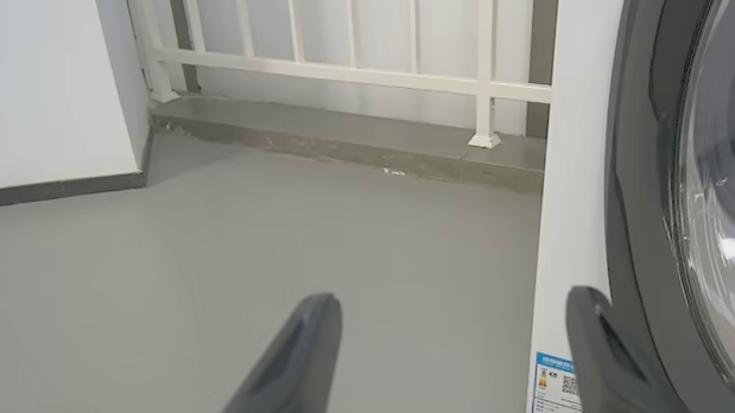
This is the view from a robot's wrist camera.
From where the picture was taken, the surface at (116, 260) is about 1.22m away.
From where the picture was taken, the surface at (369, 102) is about 1.62m away.
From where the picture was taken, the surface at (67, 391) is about 0.90m away.
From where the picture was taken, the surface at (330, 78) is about 1.54m away.
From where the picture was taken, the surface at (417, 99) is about 1.54m away.
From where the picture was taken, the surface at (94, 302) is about 1.10m away.
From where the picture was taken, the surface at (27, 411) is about 0.87m away.
